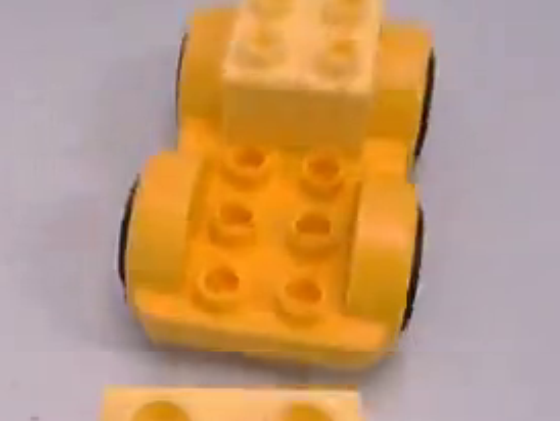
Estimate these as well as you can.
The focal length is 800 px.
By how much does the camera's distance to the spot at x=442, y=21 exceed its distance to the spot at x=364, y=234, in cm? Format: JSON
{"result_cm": 8.9}
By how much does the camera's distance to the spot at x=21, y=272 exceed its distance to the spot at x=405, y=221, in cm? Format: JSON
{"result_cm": 2.7}
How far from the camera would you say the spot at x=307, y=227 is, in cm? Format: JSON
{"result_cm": 16.6}
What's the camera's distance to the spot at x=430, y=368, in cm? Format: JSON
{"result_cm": 17.1}
